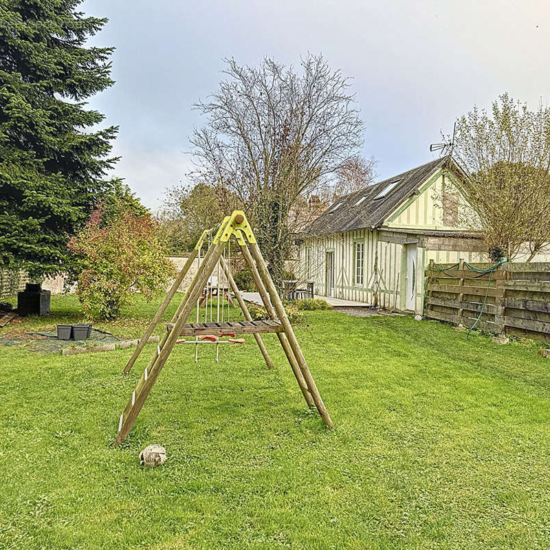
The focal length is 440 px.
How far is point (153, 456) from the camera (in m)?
3.334
